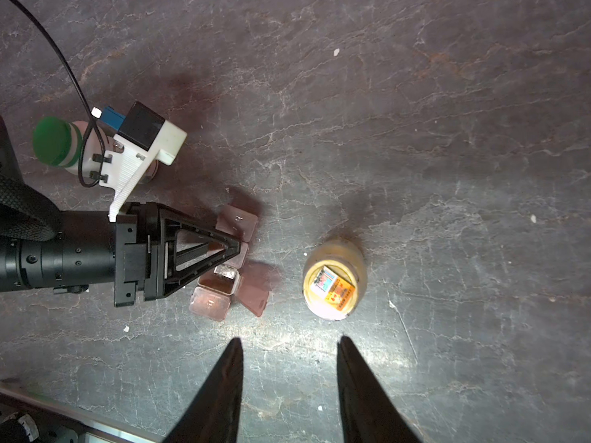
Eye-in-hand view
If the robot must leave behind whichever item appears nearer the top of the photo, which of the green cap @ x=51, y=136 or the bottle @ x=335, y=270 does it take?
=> the bottle
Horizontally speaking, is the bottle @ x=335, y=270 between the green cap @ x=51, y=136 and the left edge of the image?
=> no
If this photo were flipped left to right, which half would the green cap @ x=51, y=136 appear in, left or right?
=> right
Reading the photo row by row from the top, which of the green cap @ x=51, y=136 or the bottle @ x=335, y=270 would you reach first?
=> the green cap
